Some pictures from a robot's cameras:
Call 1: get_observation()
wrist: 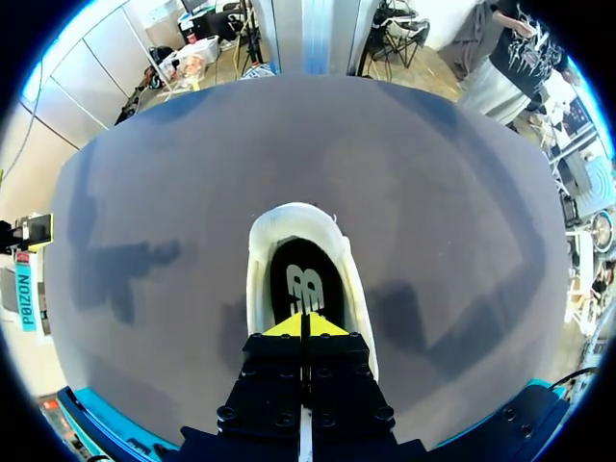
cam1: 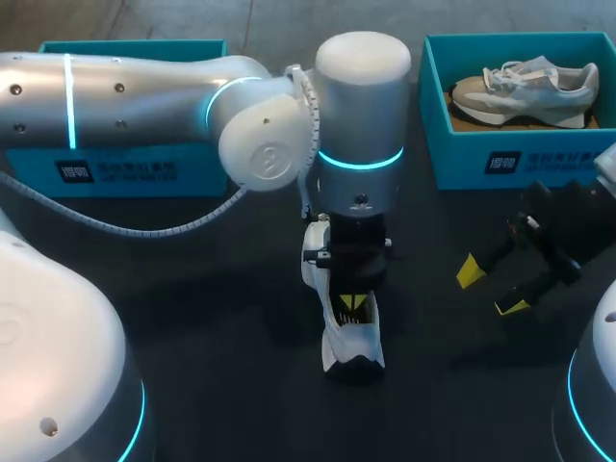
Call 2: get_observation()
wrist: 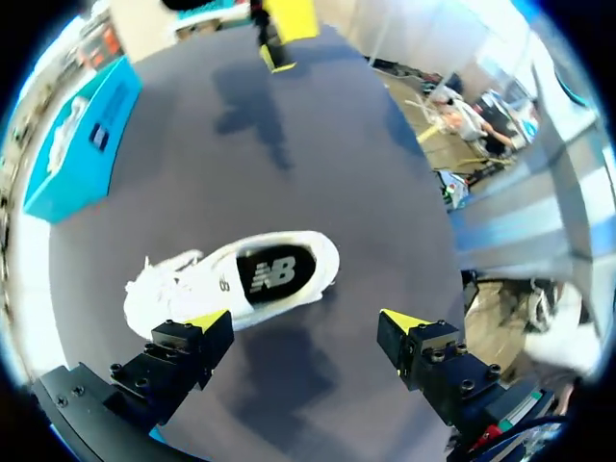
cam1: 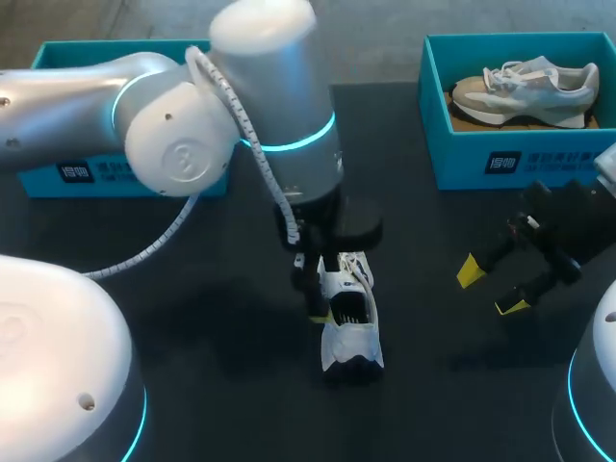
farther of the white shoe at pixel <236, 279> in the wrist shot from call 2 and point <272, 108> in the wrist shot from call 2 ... point <272, 108> in the wrist shot from call 2
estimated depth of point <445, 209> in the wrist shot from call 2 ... 32.0 centimetres
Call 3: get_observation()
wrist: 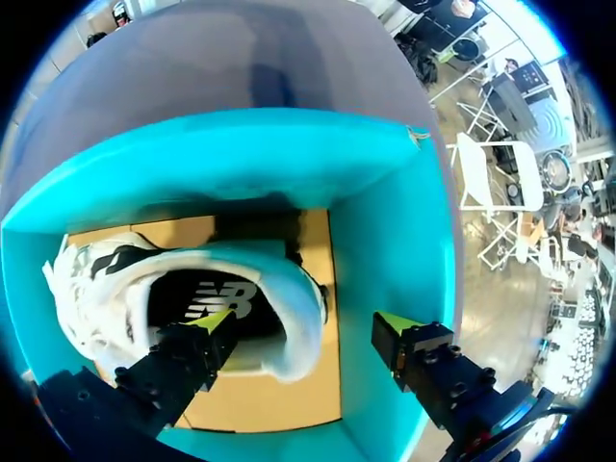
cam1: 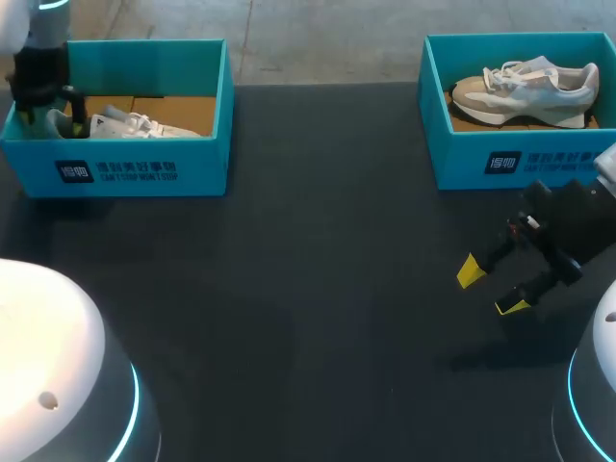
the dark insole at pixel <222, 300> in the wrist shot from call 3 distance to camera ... 13.5 centimetres
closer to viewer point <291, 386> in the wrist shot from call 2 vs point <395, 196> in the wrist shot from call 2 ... point <291, 386> in the wrist shot from call 2
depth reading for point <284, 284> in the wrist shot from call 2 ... 22.0 centimetres
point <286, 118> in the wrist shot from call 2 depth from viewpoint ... 31.7 centimetres
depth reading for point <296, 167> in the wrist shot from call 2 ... 29.8 centimetres
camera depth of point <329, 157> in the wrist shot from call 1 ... 22.5 centimetres
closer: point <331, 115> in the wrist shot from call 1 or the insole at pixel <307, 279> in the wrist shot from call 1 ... the insole at pixel <307, 279> in the wrist shot from call 1
